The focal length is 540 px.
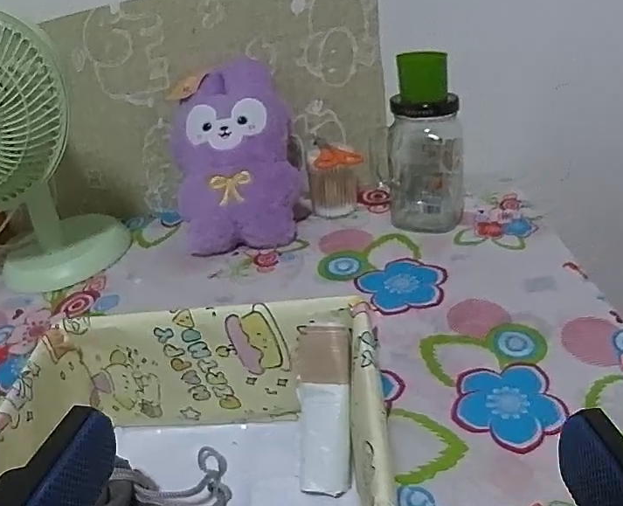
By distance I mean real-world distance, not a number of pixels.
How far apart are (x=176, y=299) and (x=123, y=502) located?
26.8cm

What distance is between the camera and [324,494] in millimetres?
277

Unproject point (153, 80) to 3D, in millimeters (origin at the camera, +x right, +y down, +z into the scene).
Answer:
(-197, -212, 624)

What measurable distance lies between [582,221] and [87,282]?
0.660m

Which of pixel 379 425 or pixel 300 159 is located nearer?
pixel 379 425

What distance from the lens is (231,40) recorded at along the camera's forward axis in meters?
0.603

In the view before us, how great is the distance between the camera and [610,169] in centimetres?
67.2

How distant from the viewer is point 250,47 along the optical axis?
0.608m

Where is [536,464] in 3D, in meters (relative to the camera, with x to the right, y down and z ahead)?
(0.133, 0.126, 0.284)

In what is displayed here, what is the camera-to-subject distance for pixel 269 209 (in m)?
0.558

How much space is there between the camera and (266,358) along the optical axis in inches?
12.11

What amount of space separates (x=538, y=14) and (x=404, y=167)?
28.3 centimetres

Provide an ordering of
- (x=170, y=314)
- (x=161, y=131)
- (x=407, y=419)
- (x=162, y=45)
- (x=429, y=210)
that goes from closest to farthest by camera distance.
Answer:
(x=170, y=314) < (x=407, y=419) < (x=429, y=210) < (x=162, y=45) < (x=161, y=131)

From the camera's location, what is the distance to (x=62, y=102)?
455 millimetres

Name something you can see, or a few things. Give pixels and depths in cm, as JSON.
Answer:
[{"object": "table", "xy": [515, 360], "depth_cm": 36.9}]

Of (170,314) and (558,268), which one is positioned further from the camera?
(558,268)

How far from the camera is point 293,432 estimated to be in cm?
32.2

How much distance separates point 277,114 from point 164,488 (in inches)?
16.02
